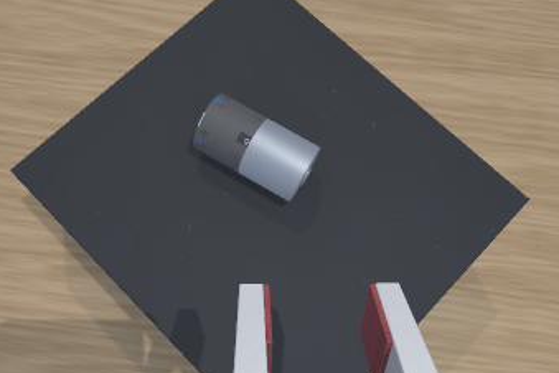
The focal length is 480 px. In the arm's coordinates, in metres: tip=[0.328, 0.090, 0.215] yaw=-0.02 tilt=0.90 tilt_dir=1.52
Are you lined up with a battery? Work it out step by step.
Battery: at (254, 146)
Where the gripper would land if lowered straight down: (276, 326)
Offset right in the picture ≈ -0.012 m
Offset up in the picture ≈ 0.089 m
Picture right, in the arm's axes = (cos(yaw), sin(yaw)) = (cos(-0.02), sin(-0.02)) = (1.000, -0.020)
Picture up, in the arm's axes = (-sin(yaw), cos(yaw)) = (0.020, 1.000)
Move = offset right × picture right + offset up × picture up = -0.012 × (1.000, -0.020) + 0.089 × (0.020, 1.000) = (-0.010, 0.089) m
New position = tip + move = (0.328, 0.090) + (-0.010, 0.089) = (0.318, 0.179) m
Length of the move = √((-0.010)² + 0.089²) = 0.090 m
Lined up (within 0.02 m)? 0.090 ≥ 0.02, so no
